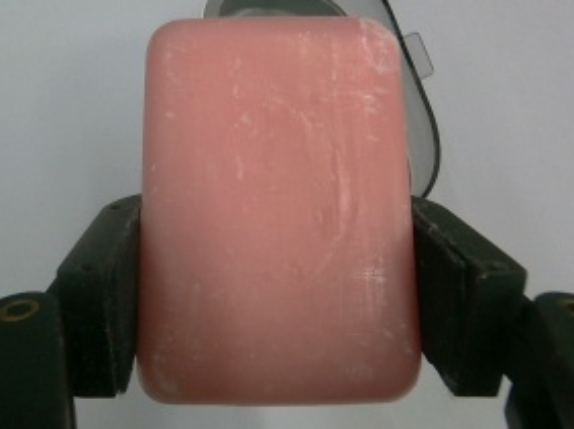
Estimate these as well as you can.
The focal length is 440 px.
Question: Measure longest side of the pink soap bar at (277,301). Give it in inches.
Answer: about 3.0 inches

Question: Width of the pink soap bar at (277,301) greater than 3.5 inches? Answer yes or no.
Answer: no

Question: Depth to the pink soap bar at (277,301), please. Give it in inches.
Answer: about 3.2 inches

